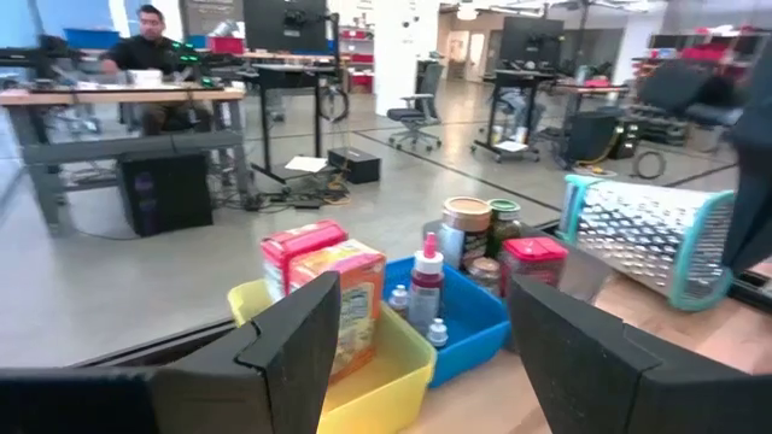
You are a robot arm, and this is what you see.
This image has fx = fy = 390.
Is the arm lined up on the orange box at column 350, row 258, give or take 4.9 cm?
No
What horizontal-and-vertical displacement aligns the gripper with the slotted blue basket at column 475, row 317? A rough figure will do. Reply in plain English.
Needs 8 cm right and 19 cm down to point at the slotted blue basket at column 475, row 317.
Project the fingertip-to-slotted blue basket at column 475, row 317 vector onto the approach axis: how long is it? A rough figure will do. Tell me briefly.
About 26 cm.
How far past the fingertips, in the pointing direction, is the orange box? A rough figure will do. Tell me briefly.
Roughly 20 cm.
